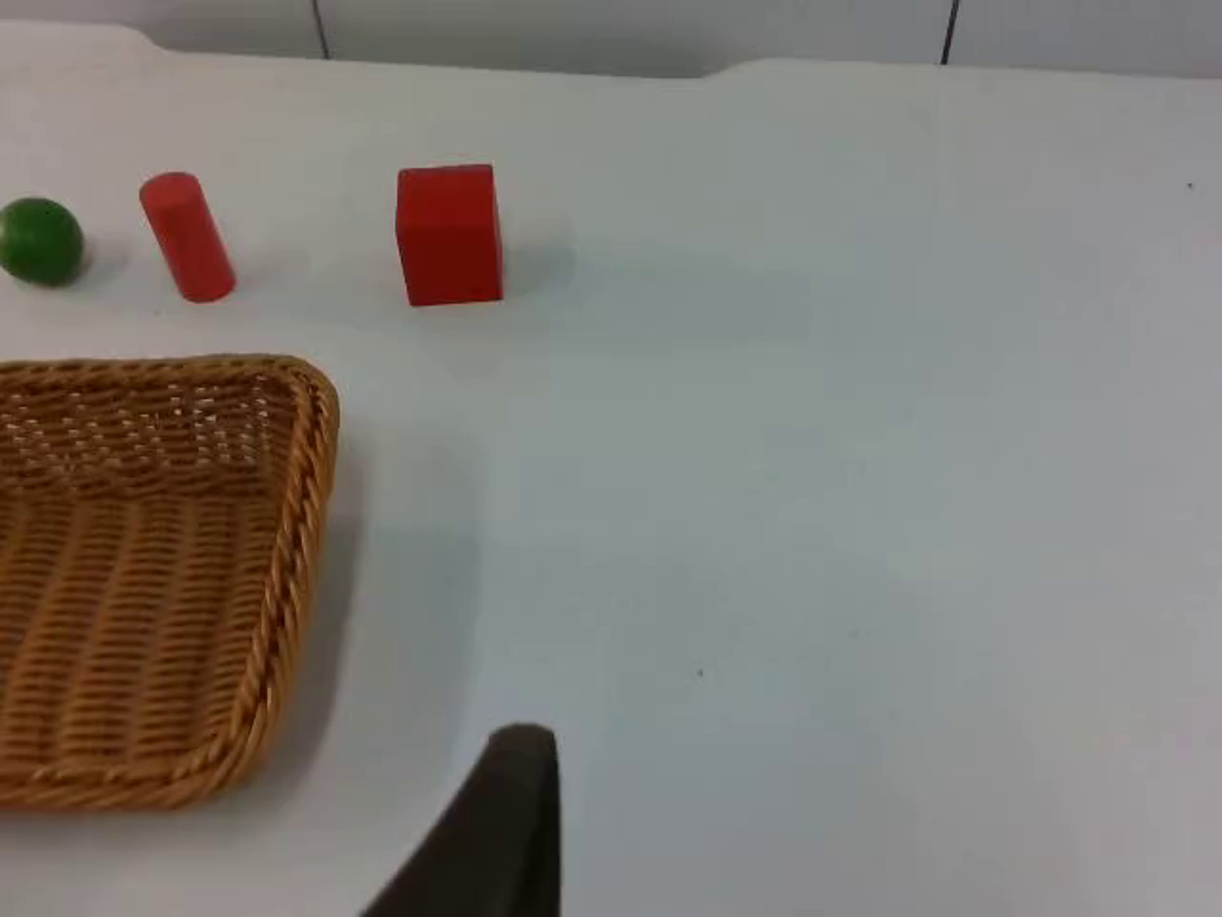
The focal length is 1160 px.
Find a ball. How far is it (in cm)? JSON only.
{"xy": [39, 241], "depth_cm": 58.1}
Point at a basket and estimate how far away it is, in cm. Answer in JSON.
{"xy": [296, 518], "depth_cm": 42.0}
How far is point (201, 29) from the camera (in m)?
0.796
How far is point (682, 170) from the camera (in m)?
0.662
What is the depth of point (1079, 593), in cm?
46.1
